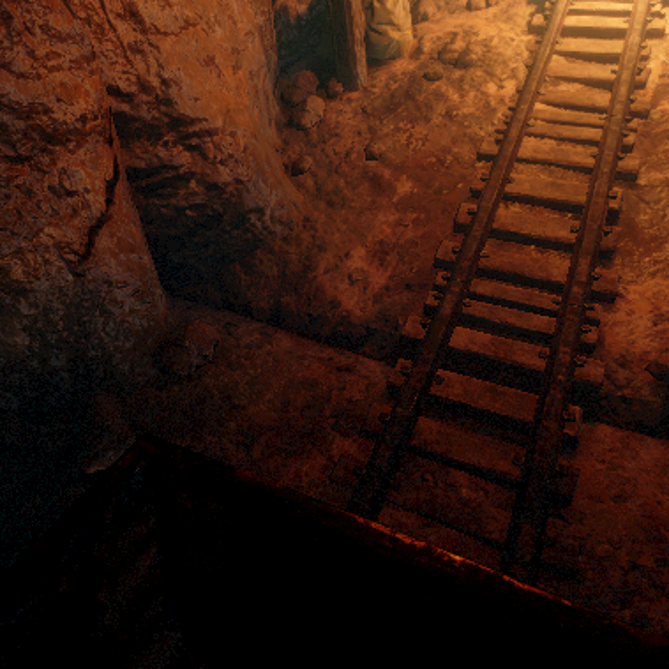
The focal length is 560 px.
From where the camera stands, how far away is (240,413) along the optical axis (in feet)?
10.9

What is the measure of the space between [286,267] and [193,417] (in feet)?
5.11

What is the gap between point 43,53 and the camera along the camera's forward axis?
108 inches

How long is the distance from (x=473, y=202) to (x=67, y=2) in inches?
122

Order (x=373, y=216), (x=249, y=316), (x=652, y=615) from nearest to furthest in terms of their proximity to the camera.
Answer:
(x=652, y=615) → (x=249, y=316) → (x=373, y=216)

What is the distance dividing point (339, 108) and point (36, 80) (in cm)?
335

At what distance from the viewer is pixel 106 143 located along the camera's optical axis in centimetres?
323

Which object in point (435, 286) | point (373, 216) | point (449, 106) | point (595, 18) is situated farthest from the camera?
point (595, 18)

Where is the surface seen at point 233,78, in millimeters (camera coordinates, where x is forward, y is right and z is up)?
(4267, -789, 1980)

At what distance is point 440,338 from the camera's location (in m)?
3.51

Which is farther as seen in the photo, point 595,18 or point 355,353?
point 595,18

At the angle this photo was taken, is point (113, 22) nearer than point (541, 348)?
Yes

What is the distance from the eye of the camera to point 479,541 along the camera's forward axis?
2.71 metres

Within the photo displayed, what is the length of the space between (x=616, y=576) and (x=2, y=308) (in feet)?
10.8

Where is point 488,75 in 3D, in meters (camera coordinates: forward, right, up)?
(5.33, 1.40, 2.42)

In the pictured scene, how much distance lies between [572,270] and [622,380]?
0.78 meters

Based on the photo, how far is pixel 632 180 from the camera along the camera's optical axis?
14.7 feet

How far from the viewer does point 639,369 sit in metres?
3.58

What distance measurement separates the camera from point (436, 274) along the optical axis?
159 inches

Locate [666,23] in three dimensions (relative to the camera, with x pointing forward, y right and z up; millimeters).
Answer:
(5714, 3197, 3031)

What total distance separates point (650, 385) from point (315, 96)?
384 cm

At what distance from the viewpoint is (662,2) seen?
599 centimetres

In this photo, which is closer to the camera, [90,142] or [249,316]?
[90,142]
